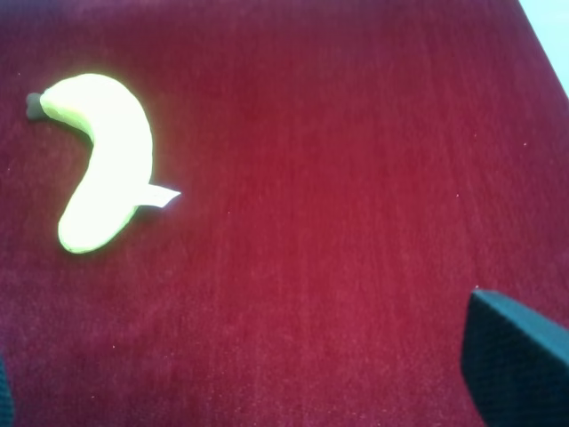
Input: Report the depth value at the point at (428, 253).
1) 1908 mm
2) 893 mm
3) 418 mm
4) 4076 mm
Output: 3)
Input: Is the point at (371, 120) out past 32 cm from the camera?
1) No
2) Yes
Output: 2)
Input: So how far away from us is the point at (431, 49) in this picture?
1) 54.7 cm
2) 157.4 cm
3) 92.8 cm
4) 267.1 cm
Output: 1)
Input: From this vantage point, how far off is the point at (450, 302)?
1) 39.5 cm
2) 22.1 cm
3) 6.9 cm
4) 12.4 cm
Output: 1)
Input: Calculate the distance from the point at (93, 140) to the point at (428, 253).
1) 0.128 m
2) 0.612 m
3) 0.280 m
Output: 3)
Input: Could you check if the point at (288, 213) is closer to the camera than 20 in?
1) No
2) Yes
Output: 2)
